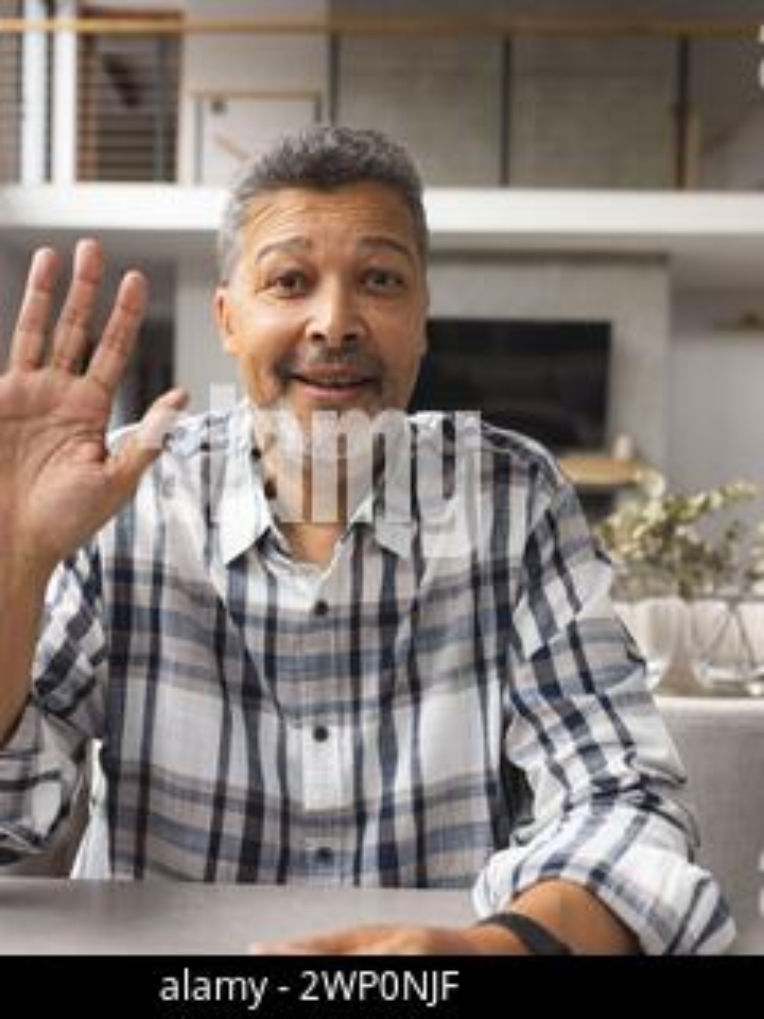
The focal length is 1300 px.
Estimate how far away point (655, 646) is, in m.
2.738
